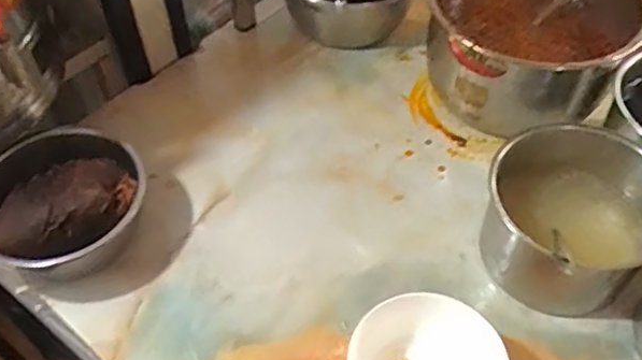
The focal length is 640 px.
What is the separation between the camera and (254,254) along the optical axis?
0.793m

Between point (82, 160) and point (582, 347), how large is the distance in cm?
64.0

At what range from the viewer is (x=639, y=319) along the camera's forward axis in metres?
0.715

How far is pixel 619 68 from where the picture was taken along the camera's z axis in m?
0.828

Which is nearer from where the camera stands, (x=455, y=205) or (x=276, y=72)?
(x=455, y=205)

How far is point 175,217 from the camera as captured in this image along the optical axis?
2.718 feet

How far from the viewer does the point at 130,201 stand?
0.757m

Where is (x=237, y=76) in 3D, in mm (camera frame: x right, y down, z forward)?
(-135, -163, 1039)

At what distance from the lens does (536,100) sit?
0.880 m

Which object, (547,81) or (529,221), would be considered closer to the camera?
(529,221)

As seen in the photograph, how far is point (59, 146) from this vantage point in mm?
818

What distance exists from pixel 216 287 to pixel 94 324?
0.148m

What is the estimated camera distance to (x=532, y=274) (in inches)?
28.38

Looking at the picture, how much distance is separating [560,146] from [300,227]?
33.4 centimetres

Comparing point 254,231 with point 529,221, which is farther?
point 254,231

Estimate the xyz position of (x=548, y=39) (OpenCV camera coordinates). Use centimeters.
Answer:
(32.0, -19.6, 91.4)

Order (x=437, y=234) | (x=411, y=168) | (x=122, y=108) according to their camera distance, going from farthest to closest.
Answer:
1. (x=122, y=108)
2. (x=411, y=168)
3. (x=437, y=234)

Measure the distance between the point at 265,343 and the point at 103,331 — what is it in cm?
19.2

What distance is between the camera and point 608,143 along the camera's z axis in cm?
77.5

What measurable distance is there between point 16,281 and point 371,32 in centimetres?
63.4

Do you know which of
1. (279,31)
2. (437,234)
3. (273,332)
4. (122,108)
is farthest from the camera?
(279,31)

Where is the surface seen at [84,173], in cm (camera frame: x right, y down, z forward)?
(-28.9, -0.7, 78.3)

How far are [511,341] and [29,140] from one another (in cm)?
64.3
